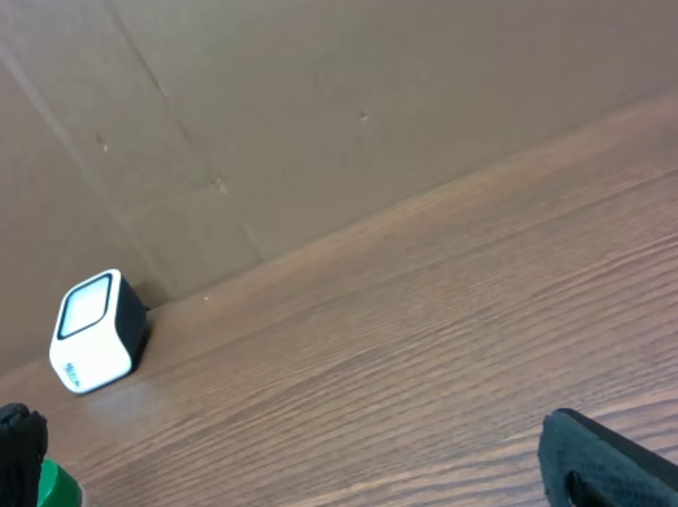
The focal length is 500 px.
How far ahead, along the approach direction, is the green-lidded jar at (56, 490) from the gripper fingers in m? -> Approximately 0.140 m
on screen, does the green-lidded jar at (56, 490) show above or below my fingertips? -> Below
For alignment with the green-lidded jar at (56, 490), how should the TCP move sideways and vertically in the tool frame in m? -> 0.149 m left, then 0.187 m down
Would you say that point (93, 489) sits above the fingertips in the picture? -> No
